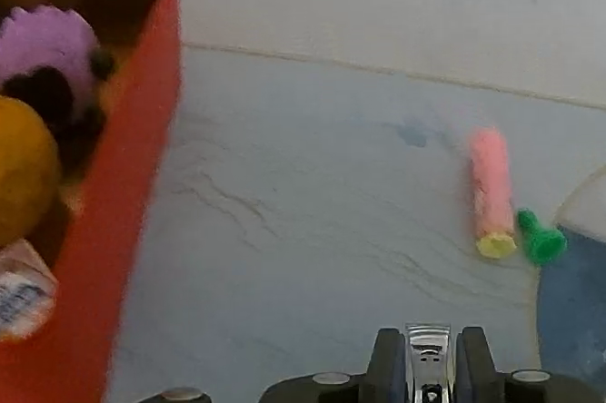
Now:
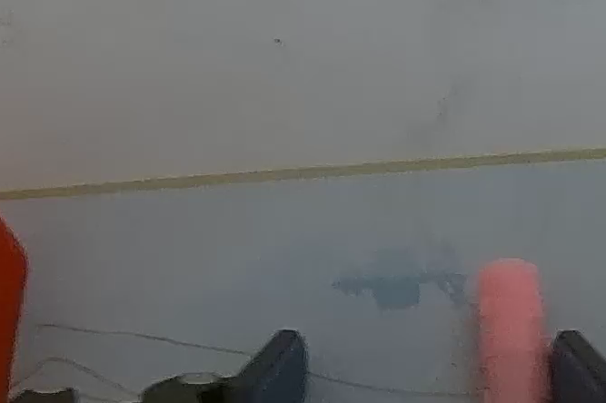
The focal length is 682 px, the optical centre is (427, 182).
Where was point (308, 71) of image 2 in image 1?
[371, 14]
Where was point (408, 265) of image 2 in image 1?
[422, 127]
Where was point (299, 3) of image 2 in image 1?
out of view
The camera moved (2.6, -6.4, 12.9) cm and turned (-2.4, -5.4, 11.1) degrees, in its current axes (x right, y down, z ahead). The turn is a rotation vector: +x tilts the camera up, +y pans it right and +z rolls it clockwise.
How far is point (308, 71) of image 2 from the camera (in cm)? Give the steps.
Same point in image 1: (371, 14)
Lens distortion: small
With the camera's turn undone = (371, 14) rotated by (2.4, 5.4, -11.1) degrees = (401, -8)
Parallax in x = 401 − 308 = 93 px
Pixels from centre = 401 − 427 = -26 px
Depth = (focal length × move right − pixels from centre × move ahead) / parallax = (682 × 2.6 − (-26) × 12.9) / 93 = (1773.2 − (-335.4)) / 93 = 2108.6 / 93 = 22.7 cm
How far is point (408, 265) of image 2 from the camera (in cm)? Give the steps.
Same point in image 1: (422, 127)
Lens distortion: small
With the camera's turn undone = (422, 127) rotated by (2.4, 5.4, -11.1) degrees = (473, 94)
Parallax in y = 94 − 265 = -171 px
Pixels from centre = 94 − 182 = -88 px
Depth = (focal length × move down − pixels from centre × move ahead) / parallax = (682 × (-6.4) − (-88) × 12.9) / (-171) = (-4364.8 − (-1135.2)) / (-171) = -3229.6 / (-171) = 18.9 cm
